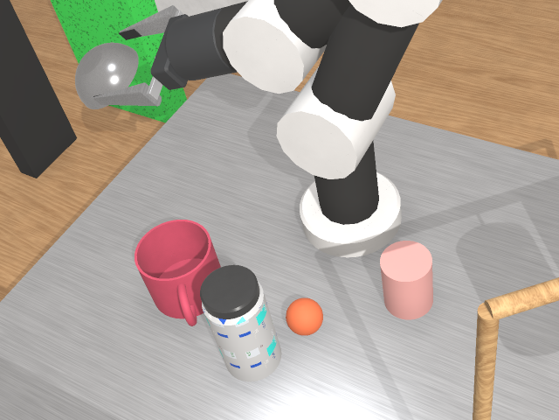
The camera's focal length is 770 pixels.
### Give me the depth of the mug at (175,259). [centimetres]
98.1

### Estimate, in the real 3D scene, the distance from the cylinder at (407,279) to the ball at (304,317). [centimetres]
12.3

### Work out how far pixel (274,75) is from the mug at (175,259). [centimetres]
29.0

